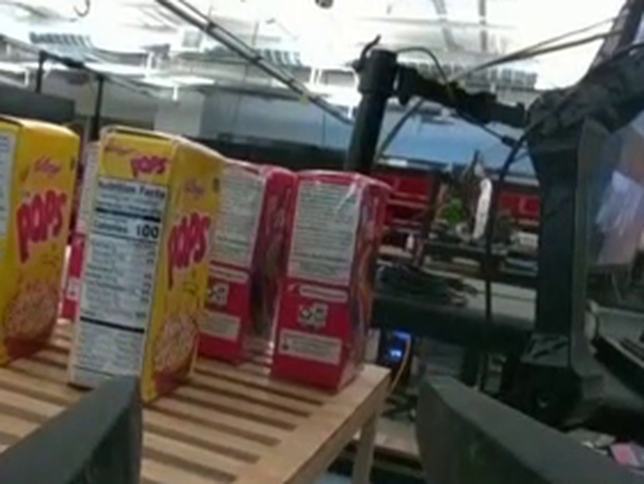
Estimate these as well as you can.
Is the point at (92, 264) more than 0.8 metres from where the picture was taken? No.
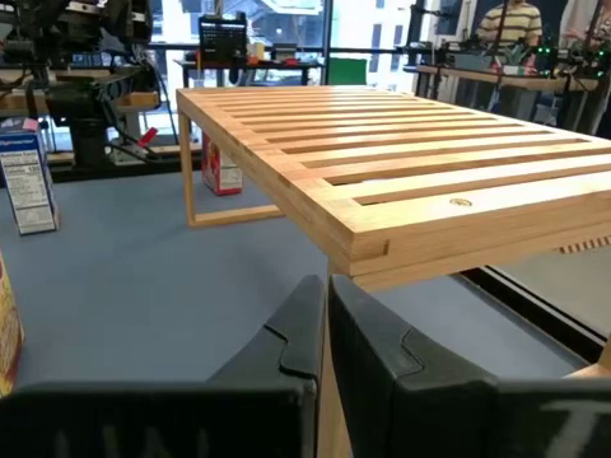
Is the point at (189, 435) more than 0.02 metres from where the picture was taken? Yes.
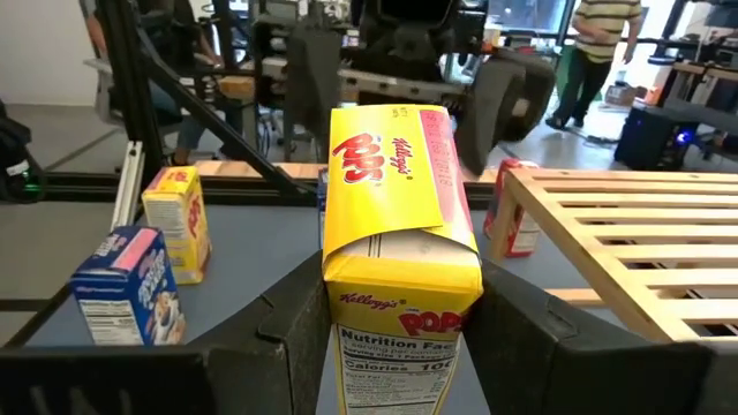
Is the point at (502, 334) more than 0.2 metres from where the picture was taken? No.
